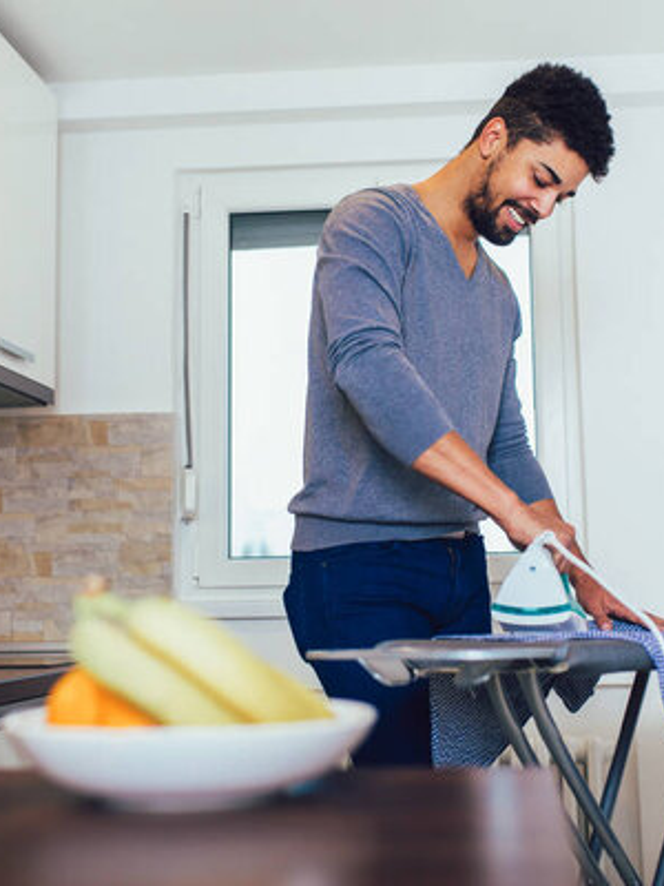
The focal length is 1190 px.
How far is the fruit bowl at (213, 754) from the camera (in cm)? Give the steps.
Opposite edges: (3, 733), (375, 721)
Real span ≈ 15.7 cm
Apparent span = sqrt((375 - 3)^2 + (733 - 721)^2) = 372 px
Depth = focal length * real span / apparent span = 1190 * 15.7 / 372 = 50.2 cm
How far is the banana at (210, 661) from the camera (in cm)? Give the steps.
Opposite edges: (74, 603), (332, 715)
Real span ≈ 12.3 cm
Apparent span = sqrt((332 - 74)^2 + (715 - 603)^2) = 281 px
Depth = focal length * real span / apparent span = 1190 * 12.3 / 281 = 52.1 cm
